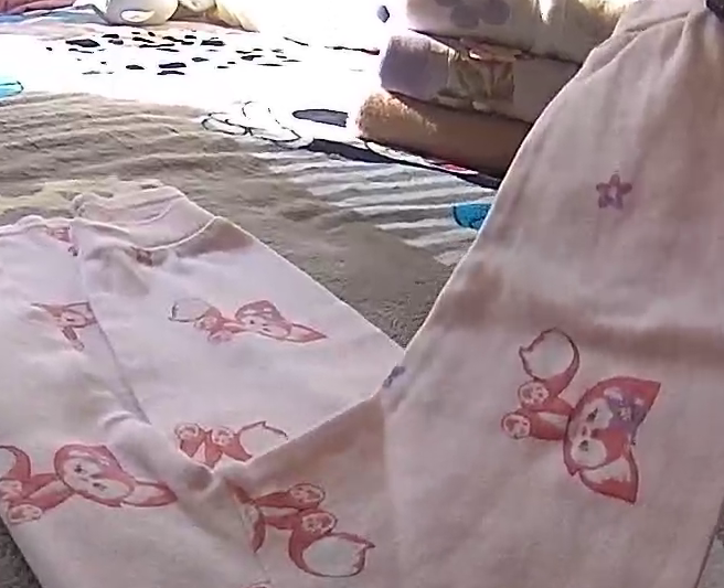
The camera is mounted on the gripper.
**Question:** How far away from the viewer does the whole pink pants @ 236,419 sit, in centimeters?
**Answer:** 24 cm

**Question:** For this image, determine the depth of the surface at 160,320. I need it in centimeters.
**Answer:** 29 cm

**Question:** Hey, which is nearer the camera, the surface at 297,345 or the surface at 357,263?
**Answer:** The surface at 297,345

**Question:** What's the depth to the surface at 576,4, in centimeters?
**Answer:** 55 cm

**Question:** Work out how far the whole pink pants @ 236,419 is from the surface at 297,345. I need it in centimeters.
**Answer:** 5 cm

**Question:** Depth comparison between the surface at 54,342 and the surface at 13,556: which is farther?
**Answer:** The surface at 54,342

